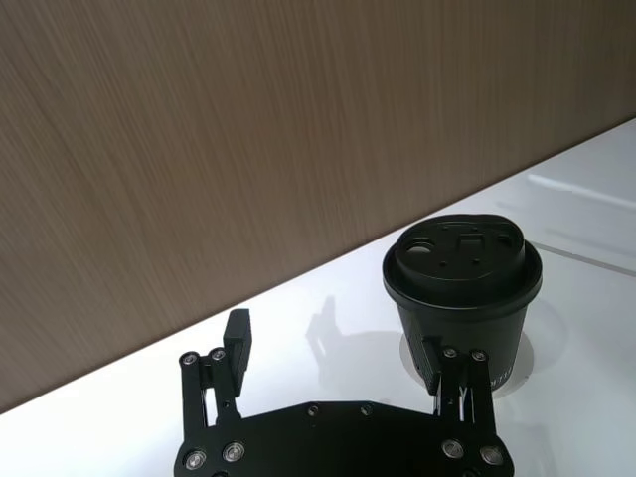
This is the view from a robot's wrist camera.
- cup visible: yes
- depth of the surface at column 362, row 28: 34 cm
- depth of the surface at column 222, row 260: 38 cm
